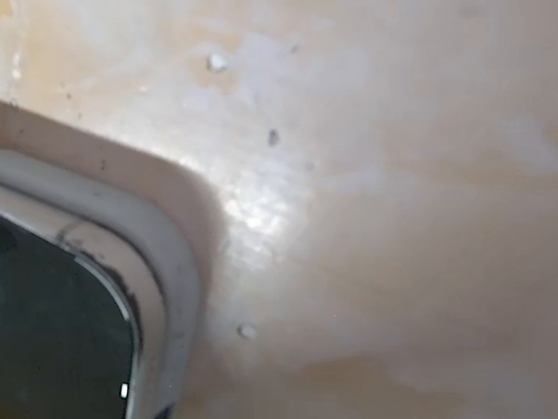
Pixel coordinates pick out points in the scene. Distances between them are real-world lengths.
**Work out how far the spot at (1, 99) is from the spot at (156, 122).**
31 mm

**Using depth, how far is the spot at (282, 185) from the spot at (136, 260)?**
23 mm

**How far off is the spot at (136, 260) from whoever took this picture?**
76 mm

**How far would I have to move to get from the spot at (489, 241) to the spot at (346, 76) in a straight line?**
25 mm

**Distance of the spot at (162, 72) from the lens?**
76 mm

**For this image, determine the depth of the spot at (156, 122).**
79 mm

**Is distance camera to the spot at (1, 99) smaller than 66 mm?**
no

**Can you tell how far the spot at (282, 185) is from the camera?**
78 mm

